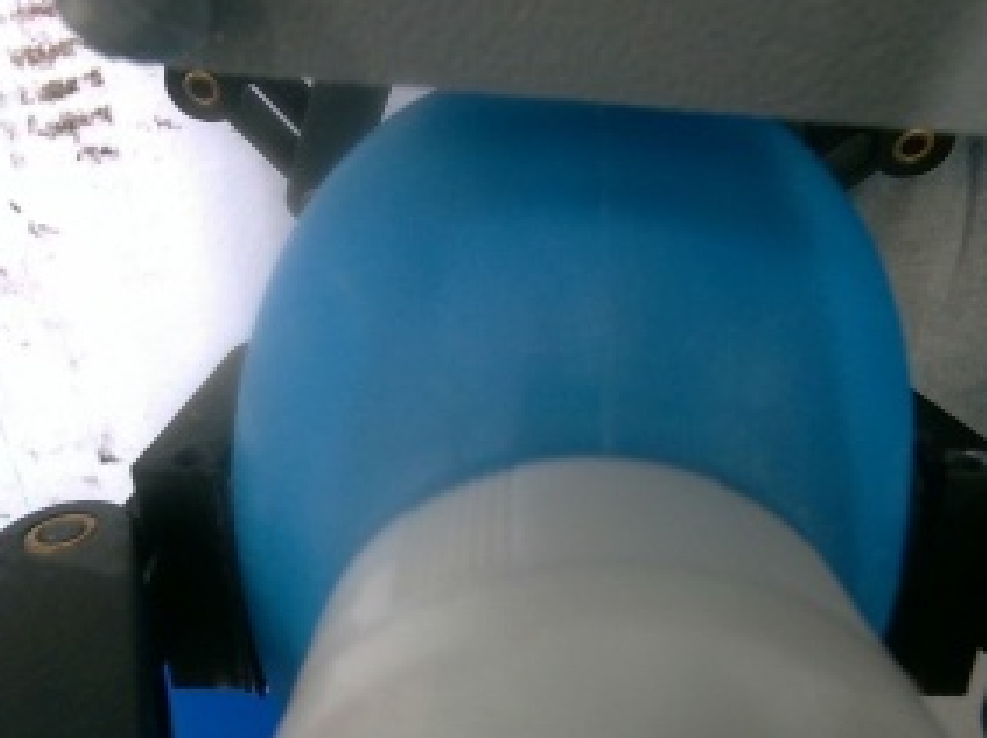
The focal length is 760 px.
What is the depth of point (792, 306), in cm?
6.8
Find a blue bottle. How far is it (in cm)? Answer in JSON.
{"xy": [565, 341], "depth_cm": 6.5}
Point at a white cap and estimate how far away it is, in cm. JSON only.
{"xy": [579, 634], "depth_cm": 4.6}
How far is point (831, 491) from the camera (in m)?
0.067
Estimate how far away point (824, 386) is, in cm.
6.8
